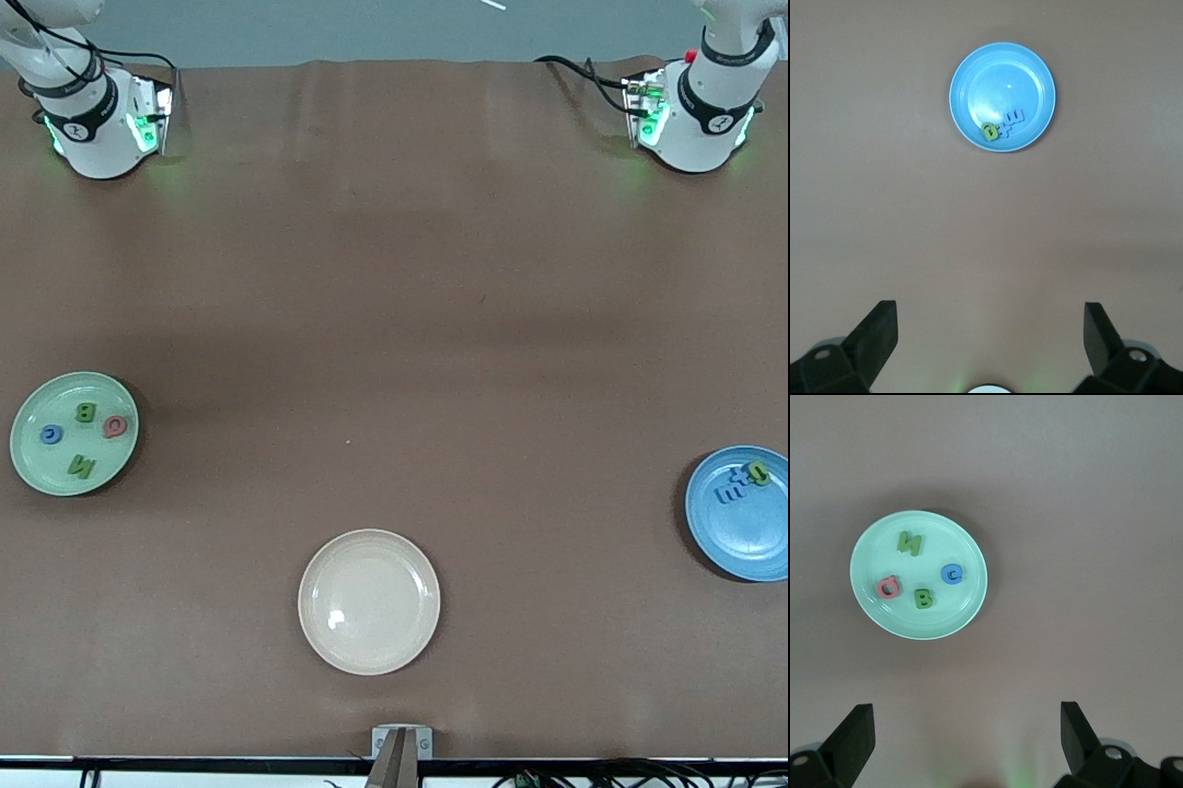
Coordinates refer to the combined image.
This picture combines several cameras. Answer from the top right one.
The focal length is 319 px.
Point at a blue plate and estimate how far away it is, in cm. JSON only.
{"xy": [991, 82], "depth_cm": 60.8}
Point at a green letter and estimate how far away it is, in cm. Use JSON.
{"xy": [989, 129], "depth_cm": 61.0}
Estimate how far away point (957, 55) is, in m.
0.609
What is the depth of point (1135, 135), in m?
0.607
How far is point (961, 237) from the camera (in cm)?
65.7
